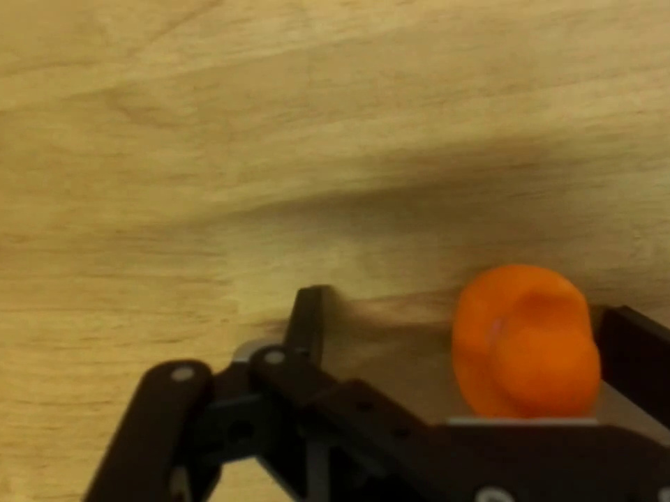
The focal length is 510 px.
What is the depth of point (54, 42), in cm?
15.9
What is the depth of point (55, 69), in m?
0.16
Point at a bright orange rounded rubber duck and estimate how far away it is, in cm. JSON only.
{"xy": [524, 349], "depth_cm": 12.1}
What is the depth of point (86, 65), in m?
0.16
